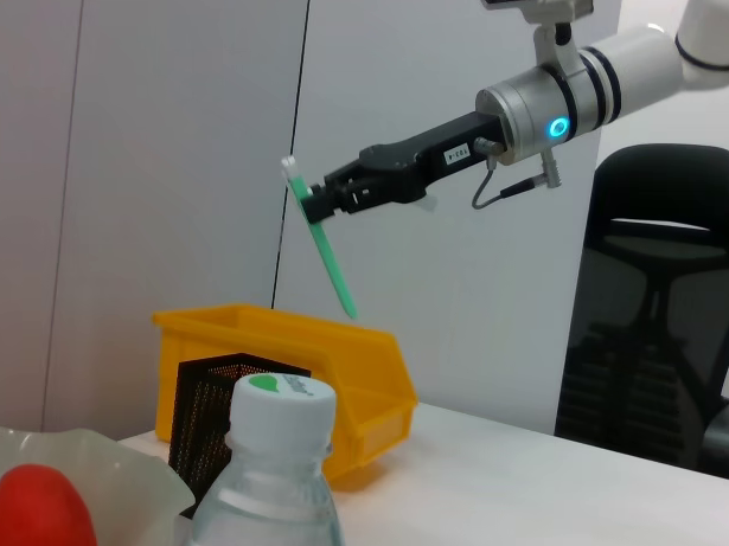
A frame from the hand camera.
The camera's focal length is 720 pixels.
(1) Tell me which of the black office chair located at [654, 309] and the surface at [10, 203] is more distant from the lens.
Solution: The black office chair located at [654, 309].
(2) what depth is the surface at [650, 353] at
Round it.
Solution: Roughly 169 centimetres.
(3) Would the surface at [688, 175] be farther from the viewpoint than the surface at [392, 515]? (yes/no)
Solution: Yes.
(4) between the surface at [259, 538] and the surface at [532, 91] which is further from camera
Solution: The surface at [532, 91].
(5) Distance of the surface at [240, 165] from the lens? Round it.
Solution: Roughly 87 centimetres.
